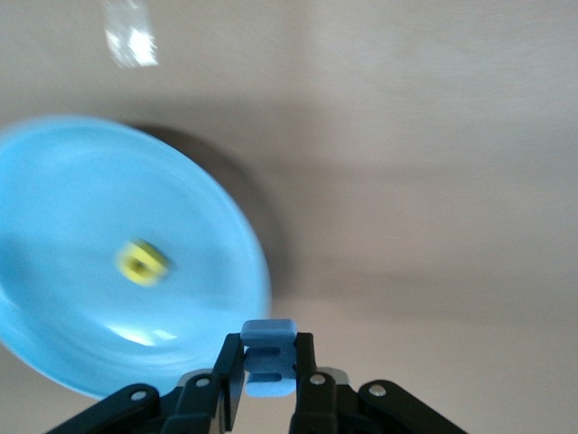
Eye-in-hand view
- Could you estimate how far the blue plate at pixel (54,208) is from the camera? I need it in m.
- 0.22 meters.
- Could you estimate how far point (496,390) is from the camera? I need it in m.
- 0.25 meters.
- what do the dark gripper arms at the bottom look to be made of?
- black plastic with metal screws
- Need depth of point (355,181) from the camera. I need it in m.
- 0.21 meters.
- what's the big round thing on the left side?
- It's a shallow light blue plate or dish with a small yellow piece in it.
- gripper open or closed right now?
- It looks closed, with the black fingers drawn in around a light blue piece at the bottom.
